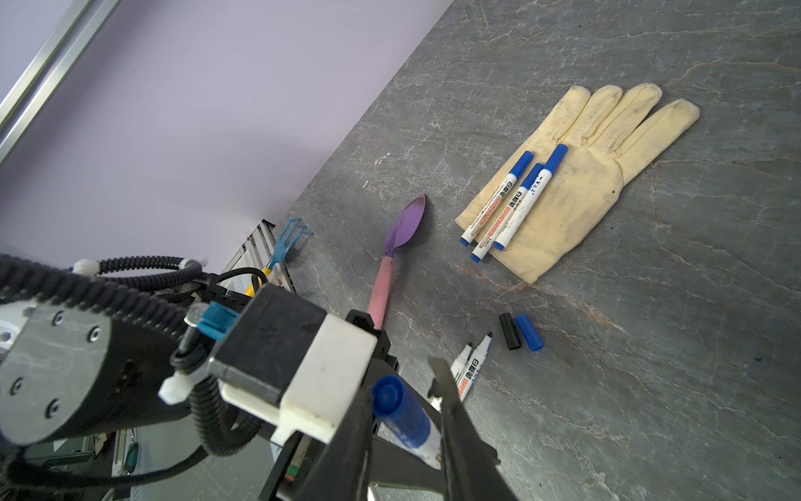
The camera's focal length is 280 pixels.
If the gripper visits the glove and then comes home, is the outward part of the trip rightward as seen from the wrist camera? yes
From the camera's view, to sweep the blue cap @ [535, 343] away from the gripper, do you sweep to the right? yes
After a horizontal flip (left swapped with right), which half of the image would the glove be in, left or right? left
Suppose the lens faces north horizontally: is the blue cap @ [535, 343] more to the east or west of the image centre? east
